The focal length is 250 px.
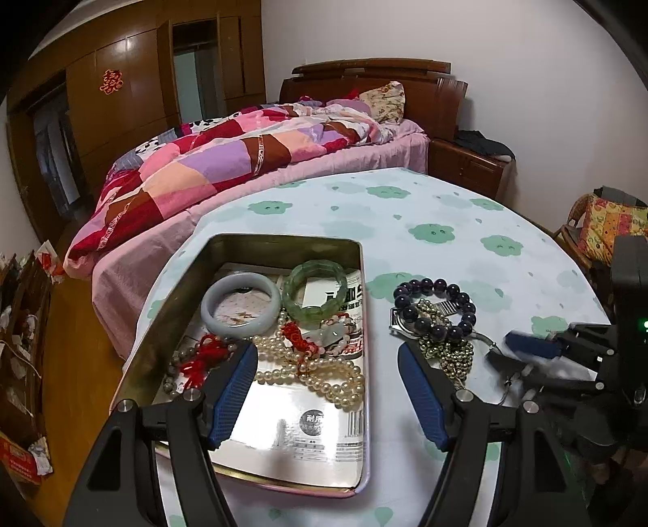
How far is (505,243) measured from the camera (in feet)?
0.933

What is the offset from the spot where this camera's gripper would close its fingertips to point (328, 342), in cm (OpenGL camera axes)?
(0.1, -1.3, -5.3)

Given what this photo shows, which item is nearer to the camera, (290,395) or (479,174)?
(290,395)

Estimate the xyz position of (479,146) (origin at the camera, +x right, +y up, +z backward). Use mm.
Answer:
(979, 853, -1207)

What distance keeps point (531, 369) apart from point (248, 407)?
7.93 inches

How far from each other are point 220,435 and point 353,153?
1.226m

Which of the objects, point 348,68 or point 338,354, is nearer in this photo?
point 338,354

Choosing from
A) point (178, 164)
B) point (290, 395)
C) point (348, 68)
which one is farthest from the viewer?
point (348, 68)

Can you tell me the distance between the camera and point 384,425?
14.5 centimetres

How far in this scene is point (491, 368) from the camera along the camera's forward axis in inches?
6.54

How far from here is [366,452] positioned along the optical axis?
94mm

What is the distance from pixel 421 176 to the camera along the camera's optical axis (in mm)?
427

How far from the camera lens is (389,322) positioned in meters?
0.210

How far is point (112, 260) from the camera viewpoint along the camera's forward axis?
54.3 cm

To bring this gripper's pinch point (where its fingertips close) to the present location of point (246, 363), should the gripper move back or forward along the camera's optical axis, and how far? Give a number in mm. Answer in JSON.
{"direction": "back", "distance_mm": 31}

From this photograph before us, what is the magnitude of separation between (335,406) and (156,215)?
2.555ft

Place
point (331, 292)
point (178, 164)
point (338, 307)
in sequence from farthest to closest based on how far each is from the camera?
point (178, 164)
point (331, 292)
point (338, 307)

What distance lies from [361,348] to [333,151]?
1091mm

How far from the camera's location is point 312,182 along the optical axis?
16.31 inches

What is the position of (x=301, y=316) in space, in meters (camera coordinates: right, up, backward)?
(-0.021, -0.030, -0.198)

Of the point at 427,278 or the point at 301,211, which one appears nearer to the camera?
the point at 427,278

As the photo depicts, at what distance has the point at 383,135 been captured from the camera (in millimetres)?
1206

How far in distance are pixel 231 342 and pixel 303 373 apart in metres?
0.060

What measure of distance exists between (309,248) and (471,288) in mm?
174

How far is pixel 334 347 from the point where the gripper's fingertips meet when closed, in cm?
6.1

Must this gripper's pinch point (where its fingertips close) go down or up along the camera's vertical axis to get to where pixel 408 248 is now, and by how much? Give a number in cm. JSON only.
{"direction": "up", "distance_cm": 7.1}

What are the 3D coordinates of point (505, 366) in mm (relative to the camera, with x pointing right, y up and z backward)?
(142, -69, -152)
